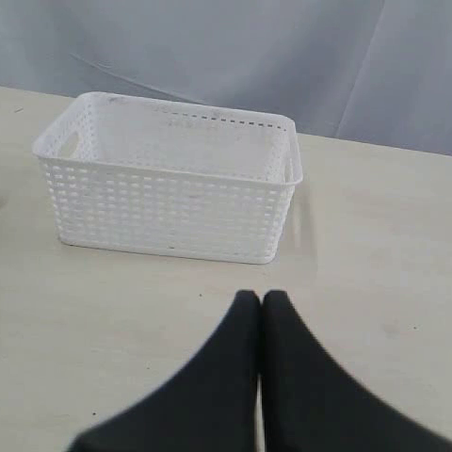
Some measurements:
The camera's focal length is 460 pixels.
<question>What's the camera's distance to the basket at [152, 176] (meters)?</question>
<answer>Approx. 0.360 m.</answer>
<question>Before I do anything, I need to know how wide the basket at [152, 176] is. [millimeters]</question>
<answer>Approx. 196 mm.</answer>
